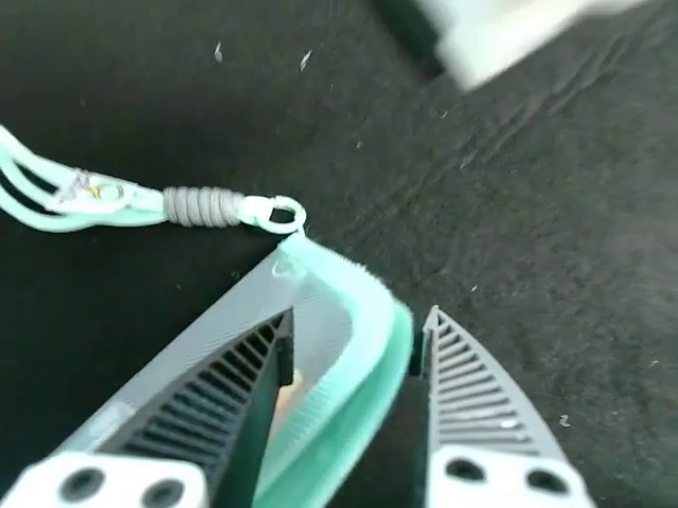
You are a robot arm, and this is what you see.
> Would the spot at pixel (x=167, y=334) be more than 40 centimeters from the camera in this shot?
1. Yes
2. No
2
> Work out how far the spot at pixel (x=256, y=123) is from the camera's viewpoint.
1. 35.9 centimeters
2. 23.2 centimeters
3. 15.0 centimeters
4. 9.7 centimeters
2
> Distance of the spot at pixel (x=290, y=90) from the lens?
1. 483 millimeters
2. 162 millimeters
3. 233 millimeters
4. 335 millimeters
3
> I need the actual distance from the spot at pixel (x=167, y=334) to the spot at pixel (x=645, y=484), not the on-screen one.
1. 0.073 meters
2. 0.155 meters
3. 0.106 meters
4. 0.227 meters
4
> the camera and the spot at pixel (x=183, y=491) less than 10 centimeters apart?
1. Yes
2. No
1
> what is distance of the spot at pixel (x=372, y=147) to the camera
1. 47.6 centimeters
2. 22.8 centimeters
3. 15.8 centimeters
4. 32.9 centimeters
2
